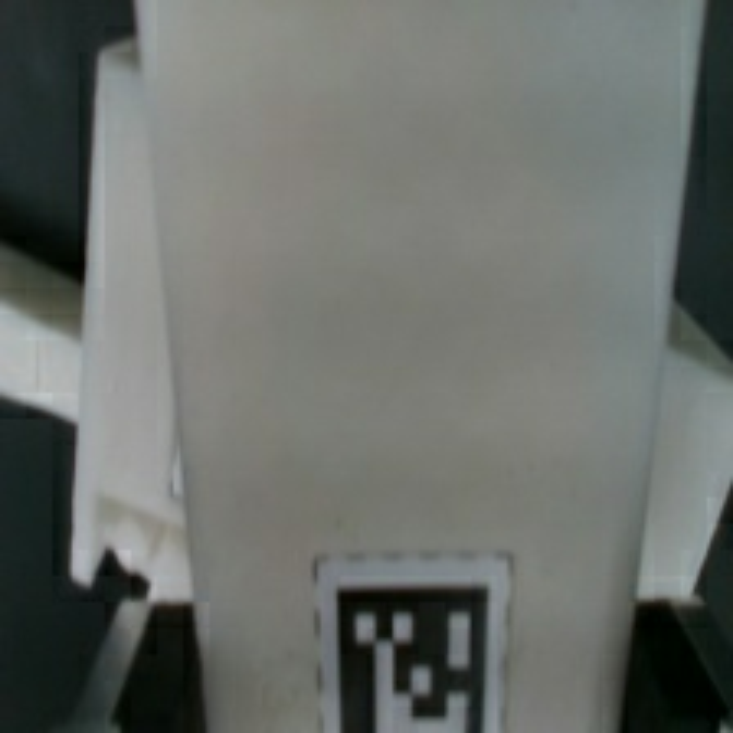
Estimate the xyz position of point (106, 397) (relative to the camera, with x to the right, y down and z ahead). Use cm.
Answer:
(-5.2, 0.4, 10.2)

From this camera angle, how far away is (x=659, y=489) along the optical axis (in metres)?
0.10

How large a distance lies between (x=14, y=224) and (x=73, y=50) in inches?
2.03

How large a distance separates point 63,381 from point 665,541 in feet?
0.69

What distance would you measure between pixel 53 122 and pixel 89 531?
0.15 meters

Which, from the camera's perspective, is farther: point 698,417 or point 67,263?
point 67,263

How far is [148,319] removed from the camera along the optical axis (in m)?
0.10

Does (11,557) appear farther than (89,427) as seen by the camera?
Yes

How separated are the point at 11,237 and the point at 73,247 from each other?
0.03m

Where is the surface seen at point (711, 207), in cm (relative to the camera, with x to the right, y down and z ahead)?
(14.9, -3.8, 22.8)

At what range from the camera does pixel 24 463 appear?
24.3 centimetres

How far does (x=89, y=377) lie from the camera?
0.332ft

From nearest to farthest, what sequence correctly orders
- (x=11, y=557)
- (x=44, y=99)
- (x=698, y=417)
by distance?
1. (x=698, y=417)
2. (x=44, y=99)
3. (x=11, y=557)

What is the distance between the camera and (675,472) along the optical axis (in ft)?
0.33

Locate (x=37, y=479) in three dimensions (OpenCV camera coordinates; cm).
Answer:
(-15.8, 3.2, 24.6)

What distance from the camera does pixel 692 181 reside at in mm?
225

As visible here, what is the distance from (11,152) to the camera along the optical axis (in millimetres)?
216

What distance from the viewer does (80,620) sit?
0.867ft

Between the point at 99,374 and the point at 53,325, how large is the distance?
128mm

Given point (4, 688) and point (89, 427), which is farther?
point (4, 688)

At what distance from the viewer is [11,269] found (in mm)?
218

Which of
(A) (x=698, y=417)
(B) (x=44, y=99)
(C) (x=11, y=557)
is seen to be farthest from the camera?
(C) (x=11, y=557)
